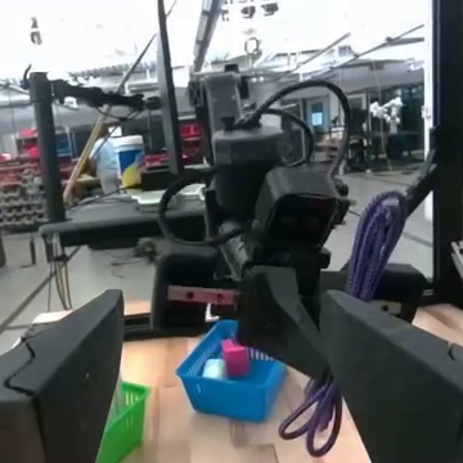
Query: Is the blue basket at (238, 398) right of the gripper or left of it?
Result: right
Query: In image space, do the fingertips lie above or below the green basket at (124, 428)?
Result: above
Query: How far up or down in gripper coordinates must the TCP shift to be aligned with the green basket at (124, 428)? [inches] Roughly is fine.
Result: down: 11 inches
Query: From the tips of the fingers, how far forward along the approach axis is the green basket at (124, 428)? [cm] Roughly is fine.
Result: approximately 24 centimetres
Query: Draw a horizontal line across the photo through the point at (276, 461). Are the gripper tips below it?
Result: no
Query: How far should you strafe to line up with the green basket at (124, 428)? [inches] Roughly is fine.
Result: left: 3 inches
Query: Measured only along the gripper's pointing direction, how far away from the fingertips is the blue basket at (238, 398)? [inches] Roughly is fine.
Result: approximately 11 inches
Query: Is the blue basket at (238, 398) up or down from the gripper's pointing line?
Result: down
